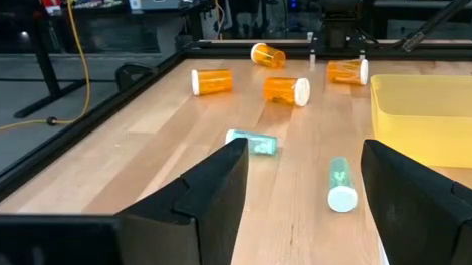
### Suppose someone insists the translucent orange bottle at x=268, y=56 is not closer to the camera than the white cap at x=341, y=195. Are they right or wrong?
Right

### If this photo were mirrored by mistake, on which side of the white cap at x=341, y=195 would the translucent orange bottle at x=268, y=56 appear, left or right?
Right

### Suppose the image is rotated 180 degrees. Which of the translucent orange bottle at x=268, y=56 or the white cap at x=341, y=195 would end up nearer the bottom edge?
The translucent orange bottle

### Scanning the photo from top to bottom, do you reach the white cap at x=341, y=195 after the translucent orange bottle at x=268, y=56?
Yes

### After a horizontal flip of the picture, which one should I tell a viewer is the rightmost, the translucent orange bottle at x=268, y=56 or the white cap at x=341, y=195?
The translucent orange bottle

